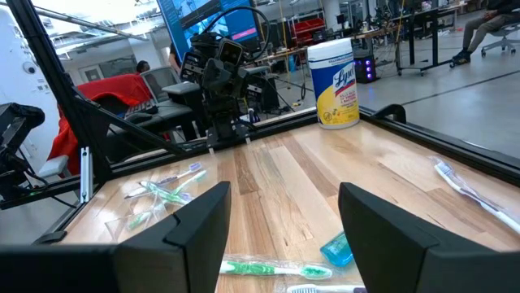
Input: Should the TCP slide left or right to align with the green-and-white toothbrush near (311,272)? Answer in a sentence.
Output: Horizontally, the green-and-white toothbrush near (311,272) is offset from the gripper to the right.
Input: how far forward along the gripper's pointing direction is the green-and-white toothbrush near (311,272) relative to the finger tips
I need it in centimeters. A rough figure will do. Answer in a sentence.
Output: The gripper's remaining advance to be level with the green-and-white toothbrush near (311,272) is 13 cm.
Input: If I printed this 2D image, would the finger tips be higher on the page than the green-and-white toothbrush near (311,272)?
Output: Yes.
